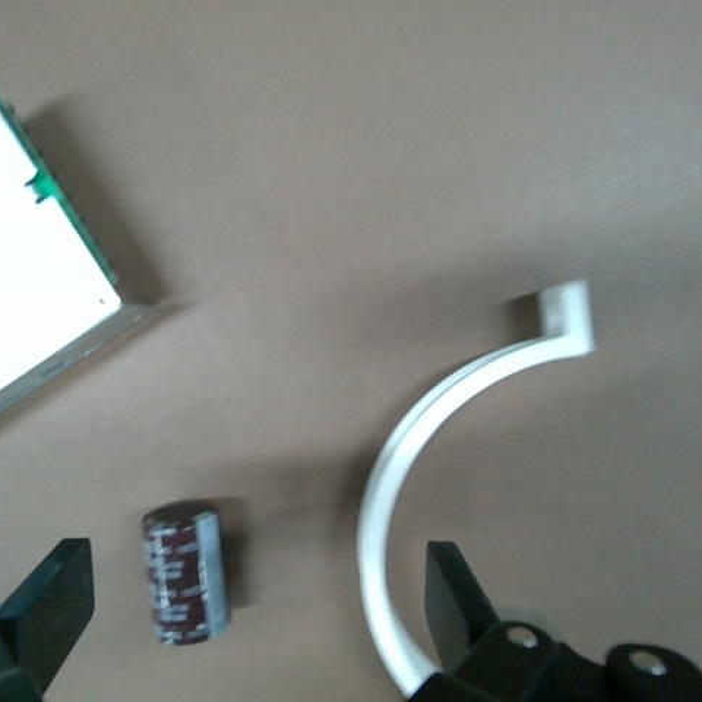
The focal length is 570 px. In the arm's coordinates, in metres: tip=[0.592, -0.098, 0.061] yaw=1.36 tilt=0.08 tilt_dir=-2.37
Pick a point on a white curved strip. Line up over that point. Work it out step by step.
White curved strip: at (563, 306)
Going straight down, the gripper lands at: (280, 503)
Offset right in the image ≈ 0.101 m
Offset up in the image ≈ 0.077 m
Image right, in the arm's axes = (cos(yaw), sin(yaw)) = (cos(1.36), sin(1.36)) = (0.209, 0.978)
Image up, in the arm's axes = (-sin(yaw), cos(yaw)) = (-0.978, 0.209)
Move = offset right · image right + offset up · image up = 0.101 · (0.209, 0.978) + 0.077 · (-0.978, 0.209) = (-0.054, 0.115) m
New position = tip + move = (0.592, -0.098) + (-0.054, 0.115) = (0.538, 0.017) m
Distance to move = √((-0.054)² + 0.115²) = 0.127 m
Already lined up (within 0.02 m)? 0.127 ≥ 0.02, so no
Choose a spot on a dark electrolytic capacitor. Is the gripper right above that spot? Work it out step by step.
Dark electrolytic capacitor: at (180, 530)
Going straight down, the gripper lands at: (280, 503)
Offset right in the image ≈ -0.034 m
Offset up in the image ≈ -0.002 m
Image right, in the arm's axes = (cos(yaw), sin(yaw)) = (cos(1.36), sin(1.36)) = (0.209, 0.978)
Image up, in the arm's axes = (-sin(yaw), cos(yaw)) = (-0.978, 0.209)
Move = offset right · image right + offset up · image up = -0.034 · (0.209, 0.978) + (-0.002) · (-0.978, 0.209) = (-0.005, -0.034) m
New position = tip + move = (0.592, -0.098) + (-0.005, -0.034) = (0.587, -0.132) m
Distance to move = √((-0.005)² + (-0.034)²) = 0.034 m
Lined up (within 0.02 m)? 0.034 ≥ 0.02, so no
